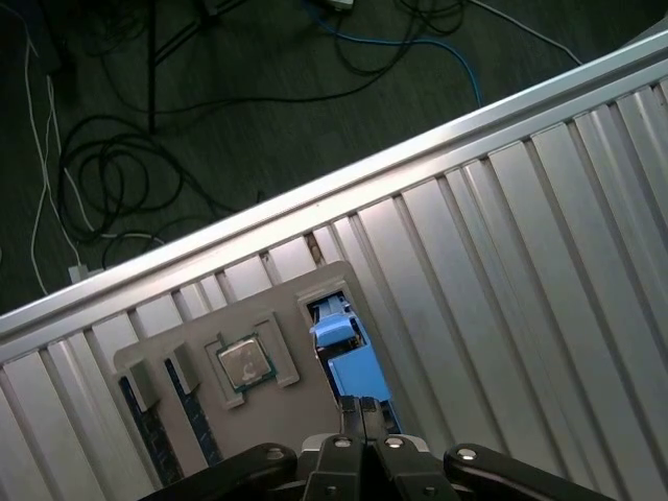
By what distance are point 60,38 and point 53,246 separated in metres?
0.589

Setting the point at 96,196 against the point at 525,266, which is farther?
the point at 96,196

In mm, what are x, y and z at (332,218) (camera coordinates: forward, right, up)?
(342, -1, 31)

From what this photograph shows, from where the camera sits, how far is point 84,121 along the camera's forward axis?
1.160 m

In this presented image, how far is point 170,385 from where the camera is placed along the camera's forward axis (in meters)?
0.307

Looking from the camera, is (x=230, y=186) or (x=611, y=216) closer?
(x=611, y=216)

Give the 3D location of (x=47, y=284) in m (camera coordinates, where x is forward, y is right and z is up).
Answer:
(1.173, -0.823, -0.081)

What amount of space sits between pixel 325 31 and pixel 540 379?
1.118 metres

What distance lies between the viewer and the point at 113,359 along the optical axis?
33.7cm

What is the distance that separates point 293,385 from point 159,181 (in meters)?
1.000

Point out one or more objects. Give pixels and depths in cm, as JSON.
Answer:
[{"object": "disk", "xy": [336, 332], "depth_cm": 17.9}, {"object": "grey holder plate", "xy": [303, 292], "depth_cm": 33.1}, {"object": "ribbed aluminium table", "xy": [501, 230], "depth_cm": 34.5}, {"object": "processor chip", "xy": [243, 363], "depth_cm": 32.2}]

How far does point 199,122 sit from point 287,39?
0.342m

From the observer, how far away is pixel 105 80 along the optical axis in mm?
1155

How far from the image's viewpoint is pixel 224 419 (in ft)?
1.103

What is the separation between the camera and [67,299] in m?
0.335

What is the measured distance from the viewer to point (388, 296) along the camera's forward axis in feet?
1.131

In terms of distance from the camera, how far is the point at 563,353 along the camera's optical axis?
0.348 m
